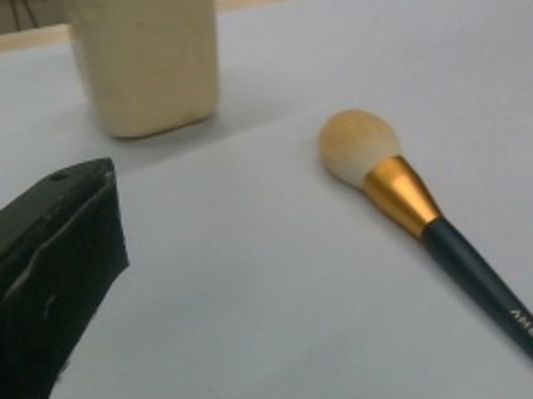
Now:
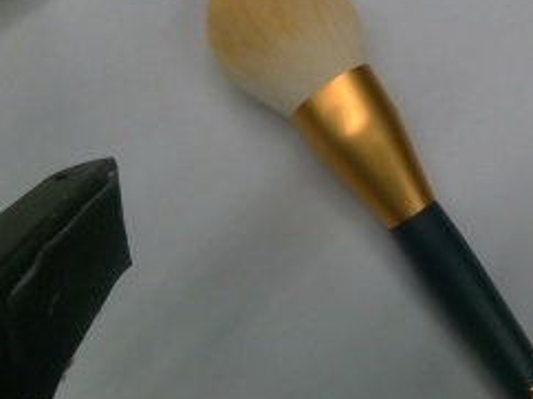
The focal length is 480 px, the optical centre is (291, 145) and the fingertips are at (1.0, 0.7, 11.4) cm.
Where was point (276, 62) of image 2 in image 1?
[357, 149]
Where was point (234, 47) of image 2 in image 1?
[335, 144]
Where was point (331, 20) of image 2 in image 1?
[385, 134]
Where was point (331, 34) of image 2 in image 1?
[385, 140]
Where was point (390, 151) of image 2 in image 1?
[417, 192]
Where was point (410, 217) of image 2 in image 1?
[430, 221]
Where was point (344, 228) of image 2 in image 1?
[388, 242]
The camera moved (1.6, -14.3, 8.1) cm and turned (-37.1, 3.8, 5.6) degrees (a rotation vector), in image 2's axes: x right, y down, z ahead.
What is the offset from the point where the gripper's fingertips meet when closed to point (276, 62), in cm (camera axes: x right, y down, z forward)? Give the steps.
Match in image 1: (357, 149)
Lens distortion: small
Without the rotation = (357, 149) rotated by (37.1, -3.8, -5.6) degrees = (318, -217)
Disparity in y = -217 - 62 = -279 px
Pixels from centre = -217 - 145 = -362 px
Depth = (focal length * move down - pixels from centre * move ahead) / disparity = (480 * (-14.3) - (-362) * 8.1) / (-279) = (-6864 - (-2932.2)) / (-279) = -3931.8 / (-279) = 14.1 cm
Right of the camera = (x - centre x) * depth / focal length = (276 - 291) * 14.1 / 480 = -0.4 cm
Down from the camera = (y - centre y) * depth / focal length = (62 - 145) * 14.1 / 480 = -2.4 cm
Offset = (right, down, depth) - fingertips = (-0.4, -2.4, 14.1) - (1.0, 0.7, 11.4) = (-1.4, -3.1, 2.7) cm
Between the fingers? no
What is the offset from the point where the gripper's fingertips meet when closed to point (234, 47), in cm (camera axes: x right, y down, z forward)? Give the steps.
Match in image 1: (335, 144)
Lens distortion: small
Without the rotation = (335, 144) rotated by (37.1, -3.8, -5.6) degrees = (290, -223)
Disparity in y = -223 - 47 = -270 px
Pixels from centre = -223 - 145 = -368 px
Depth = (focal length * move down - pixels from centre * move ahead) / disparity = (480 * (-14.3) - (-368) * 8.1) / (-270) = (-6864 - (-2980.8)) / (-270) = -3883.2 / (-270) = 14.4 cm
Right of the camera = (x - centre x) * depth / focal length = (234 - 291) * 14.4 / 480 = -1.7 cm
Down from the camera = (y - centre y) * depth / focal length = (47 - 145) * 14.4 / 480 = -2.9 cm
Offset = (right, down, depth) - fingertips = (-1.7, -2.9, 14.4) - (1.0, 0.7, 11.4) = (-2.7, -3.6, 3.0) cm
Between the fingers? no
